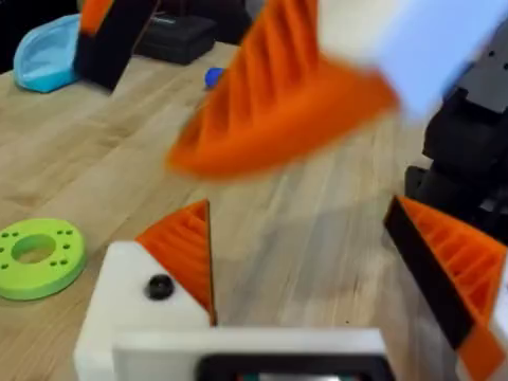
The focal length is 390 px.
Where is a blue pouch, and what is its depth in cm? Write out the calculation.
Location: (46, 49)
Edges: (44, 92), (47, 23)
Apparent size = √((47 - 44)² + (92 - 23)²) = 69 px
Physical size ≈ 11.1 cm
Depth = focal length × physical size / apparent size = 390 × 11.1 / 69 = 62.7 cm
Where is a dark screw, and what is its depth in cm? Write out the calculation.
Location: (159, 290)
Edges: (146, 287), (174, 287)
Apparent size = 174 - 146 = 28 px
Physical size ≈ 1.1 cm
Depth = focal length × physical size / apparent size = 390 × 1.1 / 28 = 15.3 cm
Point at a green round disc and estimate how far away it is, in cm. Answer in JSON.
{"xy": [34, 252], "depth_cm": 36.3}
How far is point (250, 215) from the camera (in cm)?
44.2
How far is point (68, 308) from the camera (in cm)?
32.6
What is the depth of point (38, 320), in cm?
31.5
